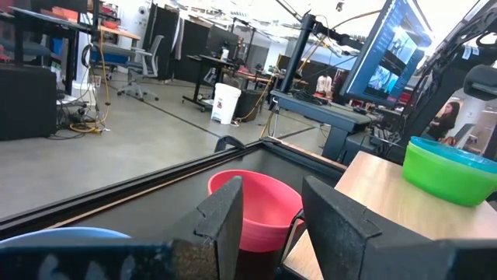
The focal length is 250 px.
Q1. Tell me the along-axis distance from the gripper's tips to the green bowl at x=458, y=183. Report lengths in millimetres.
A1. 193

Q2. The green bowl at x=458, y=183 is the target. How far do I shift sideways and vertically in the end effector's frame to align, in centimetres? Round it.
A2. right: 26 and down: 11

